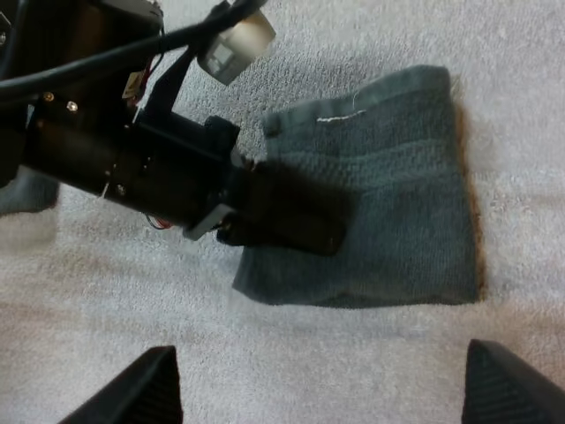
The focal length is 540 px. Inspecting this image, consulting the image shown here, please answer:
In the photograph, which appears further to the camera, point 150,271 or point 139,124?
point 150,271

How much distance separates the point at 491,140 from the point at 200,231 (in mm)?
194

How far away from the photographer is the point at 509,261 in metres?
0.331

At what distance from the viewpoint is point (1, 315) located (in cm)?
50.4

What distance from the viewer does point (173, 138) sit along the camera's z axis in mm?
277

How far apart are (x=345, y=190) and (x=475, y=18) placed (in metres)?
0.141

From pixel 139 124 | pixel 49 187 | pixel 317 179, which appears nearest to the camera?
pixel 139 124

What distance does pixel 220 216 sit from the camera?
0.911 feet

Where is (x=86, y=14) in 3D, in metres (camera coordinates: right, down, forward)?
(-0.085, -0.087, 0.229)

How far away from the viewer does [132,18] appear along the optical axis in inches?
9.48

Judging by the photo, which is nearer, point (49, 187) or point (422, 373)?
point (422, 373)

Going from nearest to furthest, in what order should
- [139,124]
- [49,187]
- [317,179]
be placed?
[139,124] < [317,179] < [49,187]

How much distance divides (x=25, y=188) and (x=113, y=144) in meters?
0.261

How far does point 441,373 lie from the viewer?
33.7 cm

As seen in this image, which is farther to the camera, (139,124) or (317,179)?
(317,179)

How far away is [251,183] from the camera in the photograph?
0.881 feet

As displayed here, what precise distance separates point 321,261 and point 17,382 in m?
0.309

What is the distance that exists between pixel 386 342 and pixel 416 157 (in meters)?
0.123

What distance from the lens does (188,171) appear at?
0.279 m

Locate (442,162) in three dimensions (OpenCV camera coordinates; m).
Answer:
(0.097, -0.036, 0.339)

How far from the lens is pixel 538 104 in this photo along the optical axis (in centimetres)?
33.8

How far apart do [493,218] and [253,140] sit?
182 mm

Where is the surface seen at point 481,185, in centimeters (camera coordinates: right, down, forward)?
(12.3, -2.2, 34.5)
